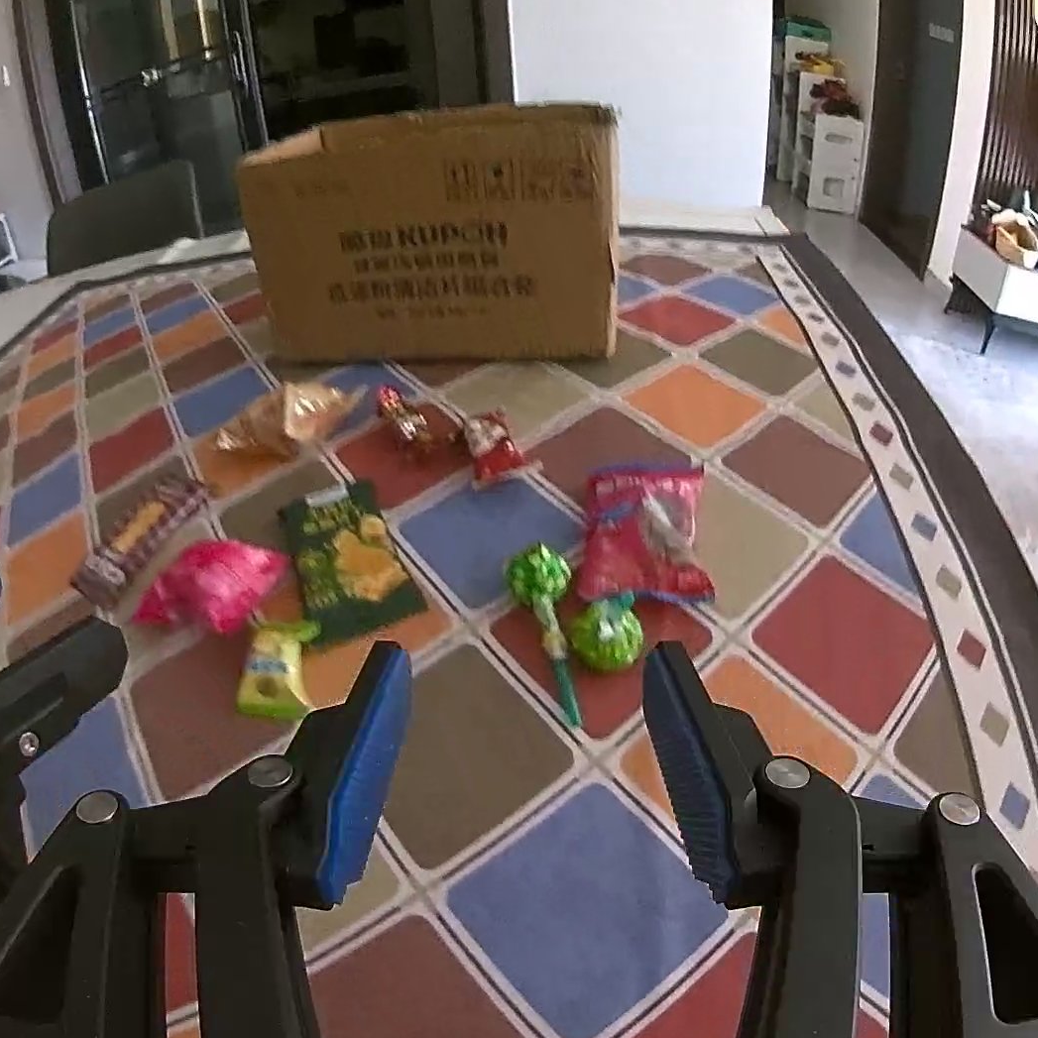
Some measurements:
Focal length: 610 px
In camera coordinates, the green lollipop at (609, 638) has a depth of 21 cm.
